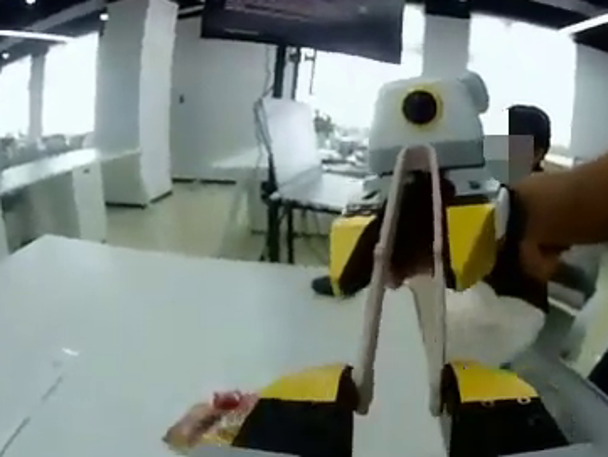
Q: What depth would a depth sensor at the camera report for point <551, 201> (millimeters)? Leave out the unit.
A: 264
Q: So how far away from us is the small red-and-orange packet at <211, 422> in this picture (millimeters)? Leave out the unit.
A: 401
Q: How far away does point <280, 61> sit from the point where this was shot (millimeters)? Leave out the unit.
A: 912
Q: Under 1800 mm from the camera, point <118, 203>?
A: nope
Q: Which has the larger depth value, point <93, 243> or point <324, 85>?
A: point <324, 85>
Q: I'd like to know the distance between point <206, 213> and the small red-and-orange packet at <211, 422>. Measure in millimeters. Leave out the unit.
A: 3490
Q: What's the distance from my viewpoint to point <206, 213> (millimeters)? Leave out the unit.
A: 3742
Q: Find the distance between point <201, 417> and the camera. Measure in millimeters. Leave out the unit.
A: 400
